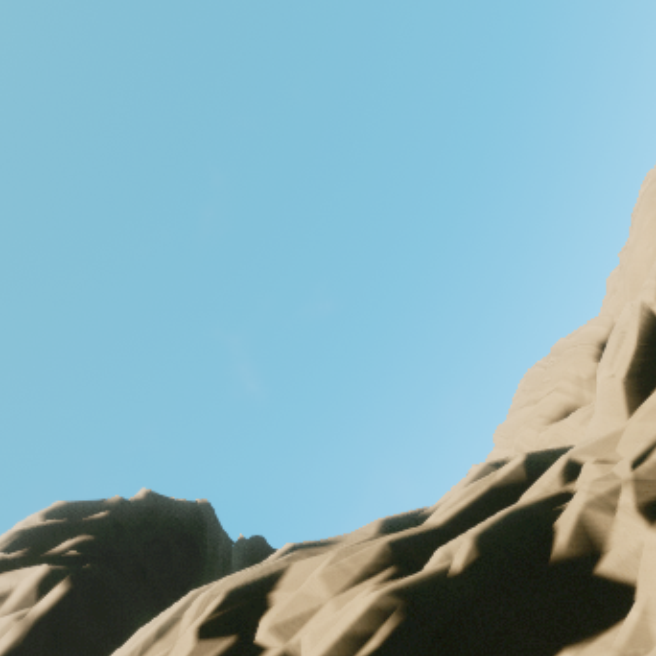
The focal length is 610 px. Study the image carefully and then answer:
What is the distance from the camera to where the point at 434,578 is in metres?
10.7

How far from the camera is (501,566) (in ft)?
34.9

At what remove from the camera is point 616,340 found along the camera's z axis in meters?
13.7

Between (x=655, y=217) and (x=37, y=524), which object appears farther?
(x=37, y=524)

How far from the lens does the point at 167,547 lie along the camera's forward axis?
43.1 m

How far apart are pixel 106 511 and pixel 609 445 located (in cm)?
3935

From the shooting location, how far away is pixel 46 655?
29910 mm

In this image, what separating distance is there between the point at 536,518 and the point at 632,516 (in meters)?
1.88

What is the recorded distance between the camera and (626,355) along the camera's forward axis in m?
13.0

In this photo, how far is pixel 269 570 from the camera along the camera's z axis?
14.3 m

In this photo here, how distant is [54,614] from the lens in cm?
3126

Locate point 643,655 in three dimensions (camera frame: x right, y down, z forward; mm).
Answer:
(4394, 4529, 8047)

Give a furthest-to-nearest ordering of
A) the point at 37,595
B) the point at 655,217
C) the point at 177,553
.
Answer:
the point at 177,553 → the point at 37,595 → the point at 655,217

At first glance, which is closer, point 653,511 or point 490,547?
point 653,511

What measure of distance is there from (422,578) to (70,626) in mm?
25861

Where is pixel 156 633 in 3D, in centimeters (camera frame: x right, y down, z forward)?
(-347, 651, 1432)

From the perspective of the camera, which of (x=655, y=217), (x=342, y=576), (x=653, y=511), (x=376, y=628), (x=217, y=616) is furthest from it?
(x=655, y=217)

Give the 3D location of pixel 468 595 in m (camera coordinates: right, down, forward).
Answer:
(2.50, 4.59, 10.49)

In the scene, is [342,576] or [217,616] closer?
[342,576]

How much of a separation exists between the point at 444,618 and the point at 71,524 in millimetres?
39142

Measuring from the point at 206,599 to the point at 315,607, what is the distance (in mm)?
3027

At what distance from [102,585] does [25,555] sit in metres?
10.3

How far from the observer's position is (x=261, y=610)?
13350mm
